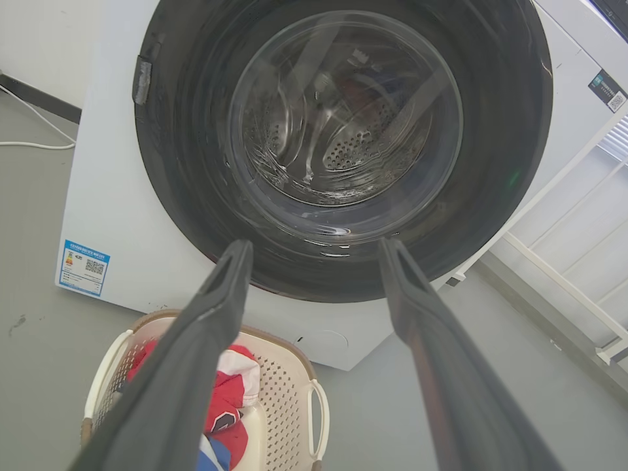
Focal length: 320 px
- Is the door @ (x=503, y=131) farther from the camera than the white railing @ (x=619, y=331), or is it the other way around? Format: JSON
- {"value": "white railing"}
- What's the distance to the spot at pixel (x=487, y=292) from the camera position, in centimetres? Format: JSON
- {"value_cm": 158.6}
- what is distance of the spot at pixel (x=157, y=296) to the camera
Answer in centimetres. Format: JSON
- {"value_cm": 57.9}
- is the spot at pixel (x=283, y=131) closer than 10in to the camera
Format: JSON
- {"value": false}
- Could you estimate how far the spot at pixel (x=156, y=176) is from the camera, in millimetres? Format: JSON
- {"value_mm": 411}
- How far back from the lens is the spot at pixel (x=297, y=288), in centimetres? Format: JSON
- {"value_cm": 50.5}
